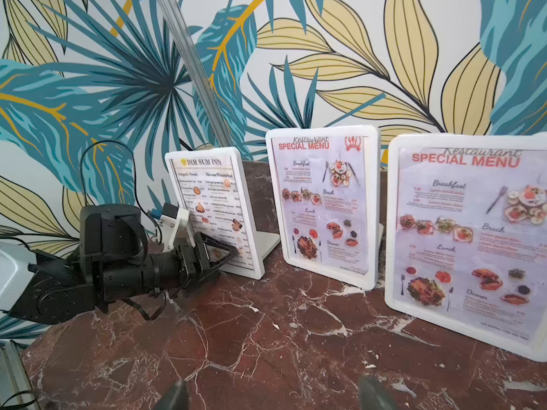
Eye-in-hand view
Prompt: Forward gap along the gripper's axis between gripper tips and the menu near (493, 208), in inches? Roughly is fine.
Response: 7 in.

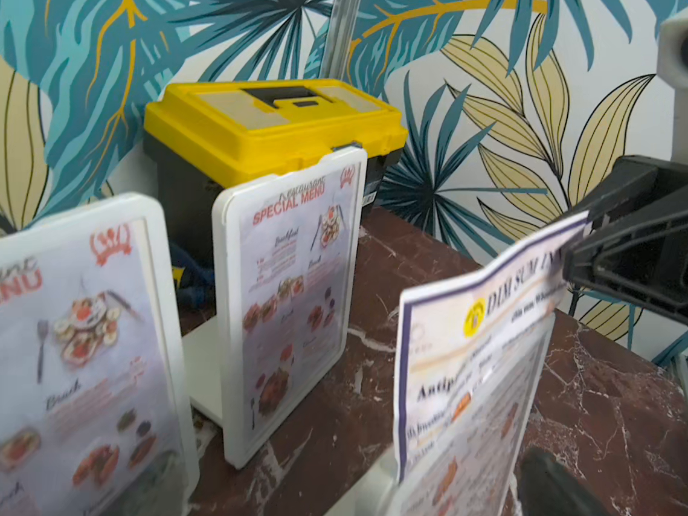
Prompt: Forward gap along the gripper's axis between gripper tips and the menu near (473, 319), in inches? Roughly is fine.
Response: 2 in.

